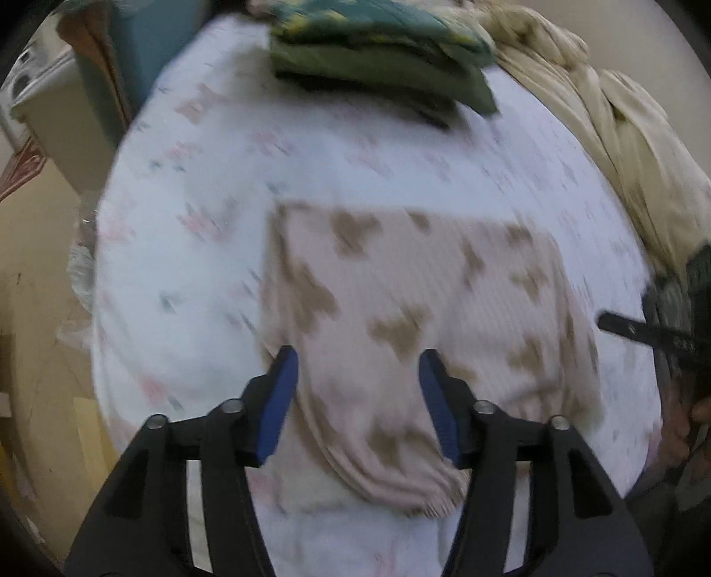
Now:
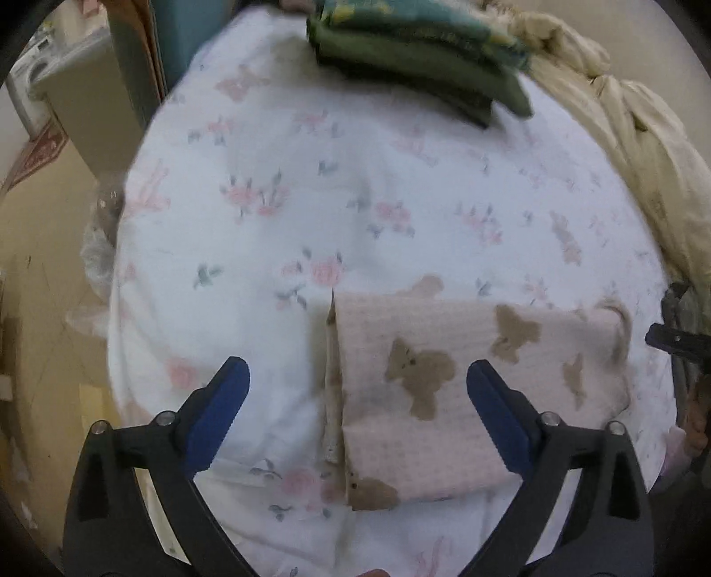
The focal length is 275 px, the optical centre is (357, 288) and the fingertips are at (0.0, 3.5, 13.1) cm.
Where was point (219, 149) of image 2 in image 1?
[178, 176]
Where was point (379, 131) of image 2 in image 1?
[333, 145]
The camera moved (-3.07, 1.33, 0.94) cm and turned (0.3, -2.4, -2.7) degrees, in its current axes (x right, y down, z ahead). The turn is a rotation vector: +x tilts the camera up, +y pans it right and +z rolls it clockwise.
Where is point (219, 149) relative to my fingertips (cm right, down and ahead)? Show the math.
In image 1: (178, 176)
Lens distortion: noticeable, but triangulation still works here
Without the rotation = (178, 176) rotated by (-0.3, 2.4, 2.7) degrees = (200, 173)
Disparity in y = 173 - 149 = 24 px
Pixels from centre = 173 - 288 = -115 px
Depth = (focal length · move down - pixels from centre · move ahead) / disparity = (275 · 1.33 - (-115) · 0.94) / 24 = (365.75 - (-108.1)) / 24 = 473.85 / 24 = 19.7 cm
Right of the camera ≈ -12.1 cm
Down from the camera ≈ -12.2 cm
Offset = (right, down, depth) - fingertips = (-12.1, -12.2, 19.7) - (0.0, 3.5, 13.1) = (-12.1, -15.7, 6.6) cm
If I closed now, would that point be between the fingertips? no
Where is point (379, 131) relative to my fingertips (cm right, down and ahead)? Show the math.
In image 1: (333, 145)
Lens distortion: too large to triangulate
Estimated depth ≈ 25.4 cm
Right of the camera ≈ 2.3 cm
Down from the camera ≈ -16.5 cm
Offset = (right, down, depth) - fingertips = (2.3, -16.5, 25.4) - (0.0, 3.5, 13.1) = (2.3, -20.0, 12.3) cm
If I closed now, would that point be between the fingertips? no
